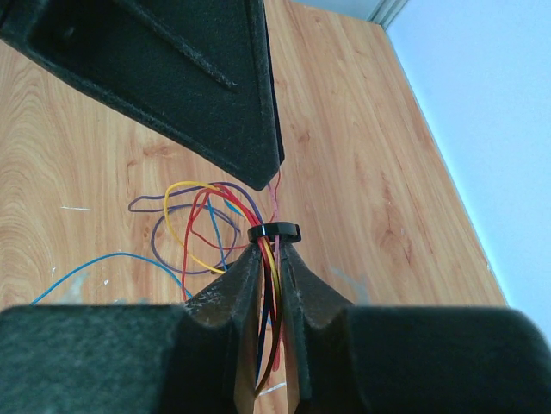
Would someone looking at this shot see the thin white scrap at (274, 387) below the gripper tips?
yes
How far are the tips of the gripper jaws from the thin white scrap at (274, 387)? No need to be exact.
0.19 metres
